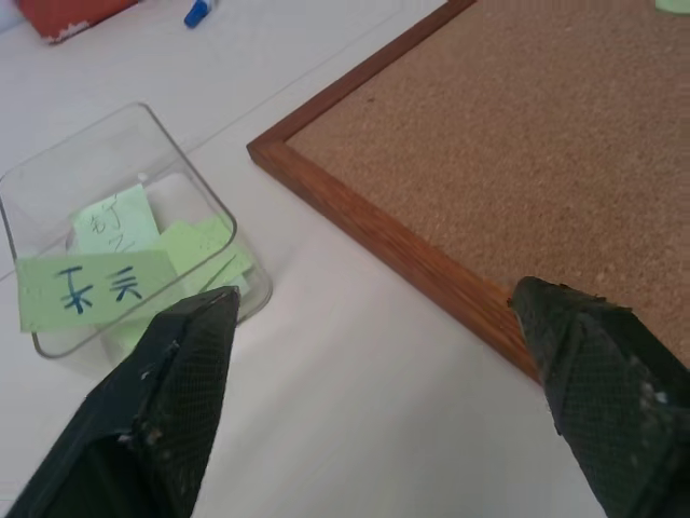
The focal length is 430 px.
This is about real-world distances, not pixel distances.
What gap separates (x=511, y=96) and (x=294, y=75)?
0.545 ft

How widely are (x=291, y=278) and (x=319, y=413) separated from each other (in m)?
0.075

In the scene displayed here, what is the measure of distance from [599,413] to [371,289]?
0.151 meters

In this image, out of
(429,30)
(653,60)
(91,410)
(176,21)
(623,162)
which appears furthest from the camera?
(176,21)

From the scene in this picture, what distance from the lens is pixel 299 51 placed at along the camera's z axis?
1.163 feet

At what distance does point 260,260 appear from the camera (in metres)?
0.243

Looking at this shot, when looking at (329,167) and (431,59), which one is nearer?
(329,167)

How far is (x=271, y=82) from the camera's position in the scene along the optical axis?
1.102 ft

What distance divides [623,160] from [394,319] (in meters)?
0.149

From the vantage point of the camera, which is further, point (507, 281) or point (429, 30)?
point (429, 30)

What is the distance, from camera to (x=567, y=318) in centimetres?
7.8

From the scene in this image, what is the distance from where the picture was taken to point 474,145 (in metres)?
0.250

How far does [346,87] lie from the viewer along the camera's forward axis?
30.2 cm

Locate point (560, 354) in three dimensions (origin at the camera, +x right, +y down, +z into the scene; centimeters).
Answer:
(4.1, 1.8, 8.1)

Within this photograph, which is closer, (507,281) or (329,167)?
(507,281)

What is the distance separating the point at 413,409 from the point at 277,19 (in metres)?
0.370

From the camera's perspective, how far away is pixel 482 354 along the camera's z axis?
7.46 inches

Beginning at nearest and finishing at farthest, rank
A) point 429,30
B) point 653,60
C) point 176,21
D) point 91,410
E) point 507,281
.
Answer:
point 91,410, point 507,281, point 653,60, point 429,30, point 176,21

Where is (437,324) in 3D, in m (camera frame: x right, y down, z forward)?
(0.044, 0.029, 0.202)

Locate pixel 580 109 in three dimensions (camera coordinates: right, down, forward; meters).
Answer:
(0.138, -0.090, 0.248)

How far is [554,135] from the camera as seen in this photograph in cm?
24.1

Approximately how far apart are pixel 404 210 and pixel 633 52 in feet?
0.606

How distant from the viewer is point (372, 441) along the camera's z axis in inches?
7.01
